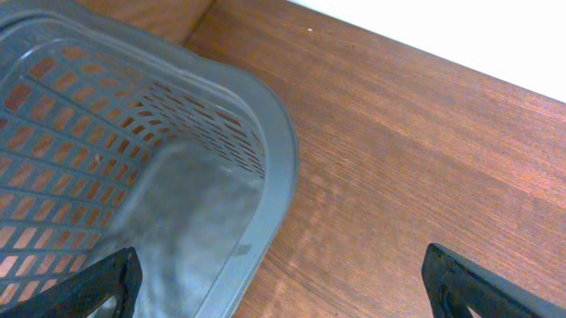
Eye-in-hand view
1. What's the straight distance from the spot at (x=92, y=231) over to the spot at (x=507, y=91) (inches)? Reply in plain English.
The Euclidean distance from the spot at (x=92, y=231) to the spot at (x=507, y=91) measures 25.7 inches.
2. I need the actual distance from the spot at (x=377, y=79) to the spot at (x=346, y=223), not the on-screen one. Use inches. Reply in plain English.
Straight-line distance, the spot at (x=377, y=79) to the spot at (x=346, y=223): 9.4 inches.
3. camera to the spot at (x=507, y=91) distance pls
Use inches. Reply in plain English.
In camera coordinates, the spot at (x=507, y=91) has a depth of 17.0 inches.
